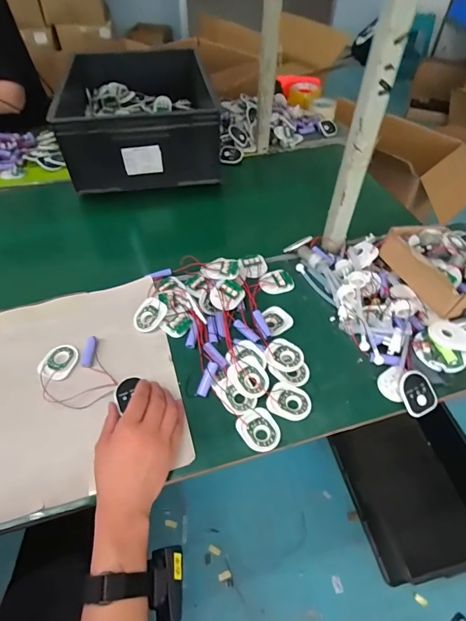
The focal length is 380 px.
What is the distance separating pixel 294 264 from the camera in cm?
72.0

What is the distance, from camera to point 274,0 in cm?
79.7

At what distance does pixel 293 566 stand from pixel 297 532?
0.285 ft

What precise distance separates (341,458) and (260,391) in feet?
2.871

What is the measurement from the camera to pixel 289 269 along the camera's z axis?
701 mm

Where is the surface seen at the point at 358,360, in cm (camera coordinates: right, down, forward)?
(19.3, 7.6, 57.9)

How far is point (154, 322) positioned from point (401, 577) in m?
0.921

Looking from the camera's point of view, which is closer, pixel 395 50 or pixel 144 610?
pixel 144 610

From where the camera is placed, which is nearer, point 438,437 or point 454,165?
point 438,437

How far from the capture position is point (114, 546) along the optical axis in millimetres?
405

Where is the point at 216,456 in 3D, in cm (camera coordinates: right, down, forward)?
(-2.2, 19.0, 48.8)

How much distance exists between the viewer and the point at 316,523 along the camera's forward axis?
3.763 ft

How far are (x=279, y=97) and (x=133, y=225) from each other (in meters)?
0.670

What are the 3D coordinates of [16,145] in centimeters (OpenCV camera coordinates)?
(-61.0, -46.6, 106.0)

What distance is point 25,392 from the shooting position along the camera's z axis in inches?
21.73

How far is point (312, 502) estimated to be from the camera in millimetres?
1176

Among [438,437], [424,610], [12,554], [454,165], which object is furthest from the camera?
[454,165]

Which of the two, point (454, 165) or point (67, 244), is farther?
point (454, 165)

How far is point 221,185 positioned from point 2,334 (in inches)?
22.63

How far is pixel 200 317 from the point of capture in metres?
0.607

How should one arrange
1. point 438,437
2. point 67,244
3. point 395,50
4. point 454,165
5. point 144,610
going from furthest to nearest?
point 454,165 > point 438,437 > point 67,244 > point 395,50 > point 144,610

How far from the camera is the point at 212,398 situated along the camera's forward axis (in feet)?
1.757

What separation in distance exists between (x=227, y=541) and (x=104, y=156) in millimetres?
1099
